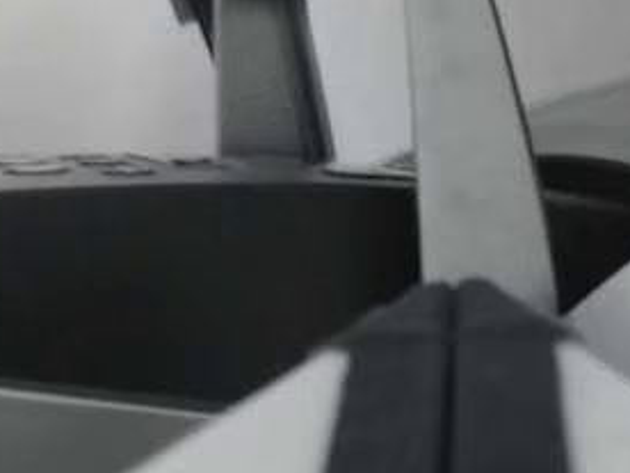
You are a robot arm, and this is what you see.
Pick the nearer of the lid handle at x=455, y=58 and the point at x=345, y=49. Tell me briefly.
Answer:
The lid handle at x=455, y=58, it seems.
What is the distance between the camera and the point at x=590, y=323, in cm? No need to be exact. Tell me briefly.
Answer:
Somewhere near 24 cm.
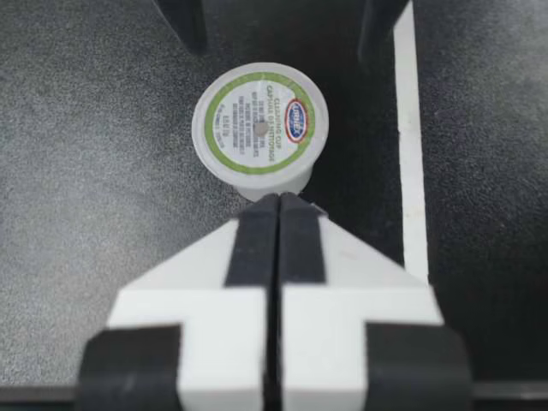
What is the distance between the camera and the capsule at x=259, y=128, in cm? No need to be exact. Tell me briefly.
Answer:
Somewhere near 19 cm.
